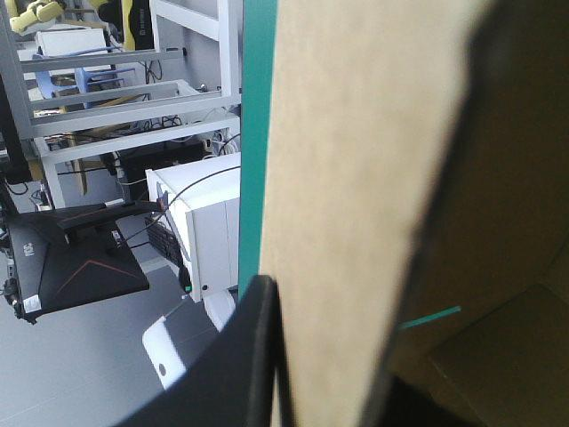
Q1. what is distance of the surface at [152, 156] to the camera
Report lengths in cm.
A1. 204.1 cm or so.

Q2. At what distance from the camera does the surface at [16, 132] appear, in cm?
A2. Maybe 159.6 cm.

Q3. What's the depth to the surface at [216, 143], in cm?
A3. That's 206.1 cm.

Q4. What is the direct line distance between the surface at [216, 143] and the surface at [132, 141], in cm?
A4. About 38.2 cm apart.

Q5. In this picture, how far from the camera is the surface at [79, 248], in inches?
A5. Estimated at 60.5 in.

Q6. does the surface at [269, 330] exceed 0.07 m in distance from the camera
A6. Yes

